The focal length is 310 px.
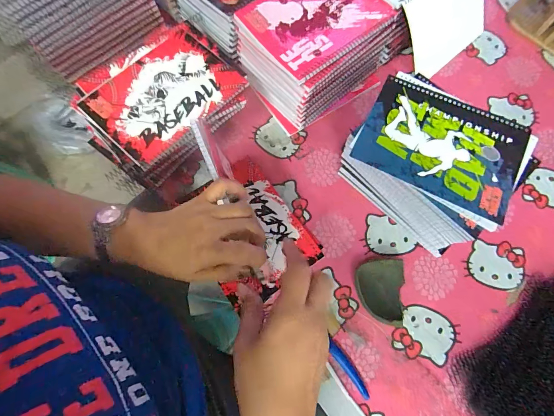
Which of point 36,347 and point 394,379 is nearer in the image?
point 36,347

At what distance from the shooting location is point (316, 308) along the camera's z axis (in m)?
0.25

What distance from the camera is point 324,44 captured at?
0.45 metres

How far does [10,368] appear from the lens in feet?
0.64

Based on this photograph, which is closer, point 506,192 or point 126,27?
point 506,192

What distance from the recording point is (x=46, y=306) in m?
0.23

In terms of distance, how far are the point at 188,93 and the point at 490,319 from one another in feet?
1.77

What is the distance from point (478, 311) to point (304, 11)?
0.50 meters

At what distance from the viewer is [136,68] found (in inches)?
18.38

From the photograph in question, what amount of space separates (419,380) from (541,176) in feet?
1.24

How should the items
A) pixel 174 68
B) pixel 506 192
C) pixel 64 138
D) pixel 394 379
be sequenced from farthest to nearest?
pixel 64 138 > pixel 174 68 > pixel 394 379 > pixel 506 192

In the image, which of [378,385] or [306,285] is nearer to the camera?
[306,285]

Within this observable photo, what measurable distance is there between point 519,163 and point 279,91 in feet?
1.14

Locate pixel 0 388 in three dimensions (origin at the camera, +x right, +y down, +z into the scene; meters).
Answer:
(-0.164, 0.107, 0.185)

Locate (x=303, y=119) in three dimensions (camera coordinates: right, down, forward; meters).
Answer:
(0.044, -0.146, 0.515)

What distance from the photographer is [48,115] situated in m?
1.23

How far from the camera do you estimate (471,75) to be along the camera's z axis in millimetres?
568

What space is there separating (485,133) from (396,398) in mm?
365

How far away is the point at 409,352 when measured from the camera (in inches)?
16.86

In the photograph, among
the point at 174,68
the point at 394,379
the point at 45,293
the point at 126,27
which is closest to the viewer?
the point at 45,293

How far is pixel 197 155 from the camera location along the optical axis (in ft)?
1.67

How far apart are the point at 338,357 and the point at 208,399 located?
0.18 metres

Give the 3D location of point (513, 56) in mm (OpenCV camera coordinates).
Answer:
(435, -278, 575)
